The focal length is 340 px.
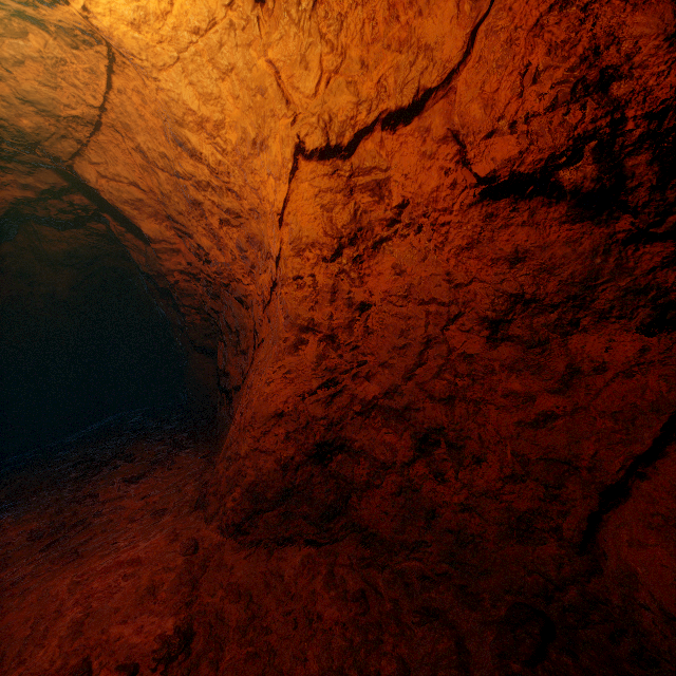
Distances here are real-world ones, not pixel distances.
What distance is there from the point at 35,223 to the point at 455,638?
6.86 meters

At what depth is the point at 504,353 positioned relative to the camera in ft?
5.50

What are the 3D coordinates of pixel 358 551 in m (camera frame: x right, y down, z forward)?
(0.12, 1.26, 1.99)

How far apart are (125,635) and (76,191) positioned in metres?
5.39

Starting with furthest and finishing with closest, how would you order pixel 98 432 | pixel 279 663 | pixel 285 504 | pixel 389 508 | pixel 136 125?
pixel 98 432 > pixel 136 125 > pixel 285 504 > pixel 389 508 > pixel 279 663

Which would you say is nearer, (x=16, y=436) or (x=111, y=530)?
(x=111, y=530)

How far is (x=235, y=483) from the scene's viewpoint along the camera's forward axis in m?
2.40

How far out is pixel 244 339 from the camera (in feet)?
13.6

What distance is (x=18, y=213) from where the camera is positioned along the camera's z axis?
4.89 meters

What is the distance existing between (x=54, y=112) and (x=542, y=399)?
536 cm

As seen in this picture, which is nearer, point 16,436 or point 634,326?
point 634,326

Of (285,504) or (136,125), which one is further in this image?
(136,125)

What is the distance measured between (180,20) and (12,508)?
4.68 metres

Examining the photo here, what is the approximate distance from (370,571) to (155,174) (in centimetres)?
463

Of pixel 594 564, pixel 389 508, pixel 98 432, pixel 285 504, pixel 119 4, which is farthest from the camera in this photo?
pixel 98 432

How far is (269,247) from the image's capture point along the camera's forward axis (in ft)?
10.2

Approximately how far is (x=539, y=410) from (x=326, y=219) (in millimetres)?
1706

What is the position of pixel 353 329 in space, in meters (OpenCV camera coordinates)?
(0.11, -0.06, 2.37)

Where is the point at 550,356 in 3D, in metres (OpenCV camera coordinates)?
(0.96, 0.08, 1.53)

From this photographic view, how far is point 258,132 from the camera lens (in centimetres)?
277

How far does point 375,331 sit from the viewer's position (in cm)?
228

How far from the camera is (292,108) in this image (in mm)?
2398

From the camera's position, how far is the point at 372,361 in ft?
7.57
